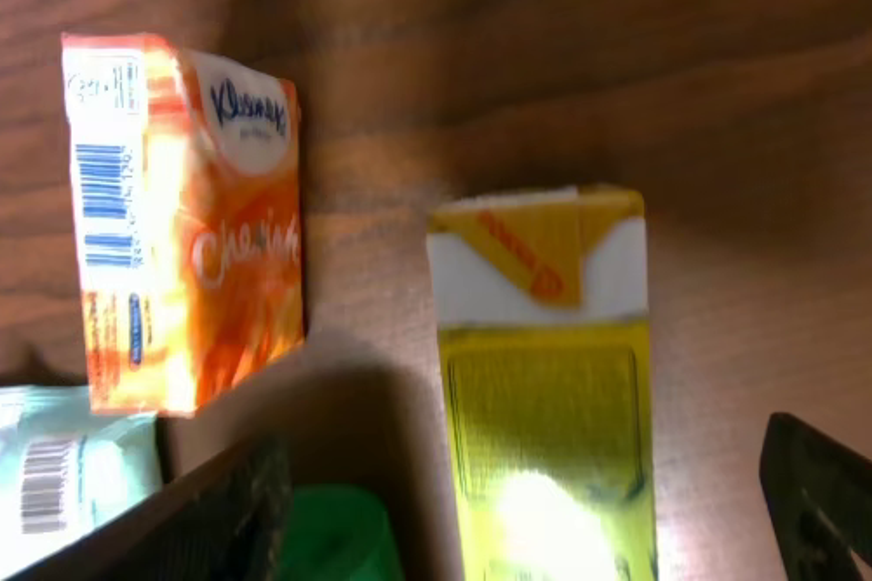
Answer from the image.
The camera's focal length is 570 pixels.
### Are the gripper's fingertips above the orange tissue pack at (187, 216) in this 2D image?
no

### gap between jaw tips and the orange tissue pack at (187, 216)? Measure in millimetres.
about 78 mm

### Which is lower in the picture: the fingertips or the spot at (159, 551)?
the spot at (159, 551)

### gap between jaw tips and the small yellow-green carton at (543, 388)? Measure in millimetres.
about 15 mm

